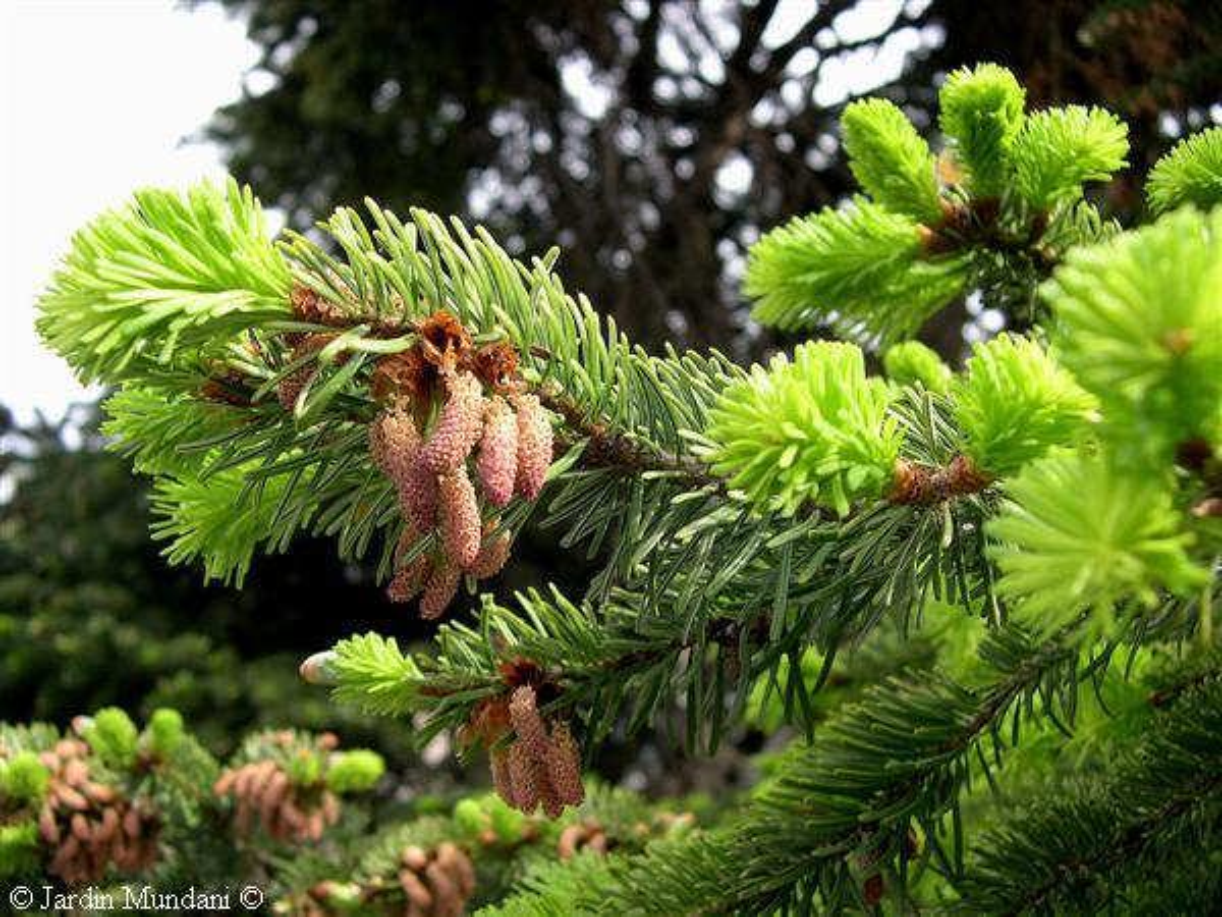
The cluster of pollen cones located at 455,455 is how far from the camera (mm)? 293
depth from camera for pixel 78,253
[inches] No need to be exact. 12
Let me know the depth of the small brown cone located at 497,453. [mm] 296
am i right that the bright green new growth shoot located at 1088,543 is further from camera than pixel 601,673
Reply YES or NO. NO
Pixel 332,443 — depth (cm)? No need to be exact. 34
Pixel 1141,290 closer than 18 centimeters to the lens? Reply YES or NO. NO
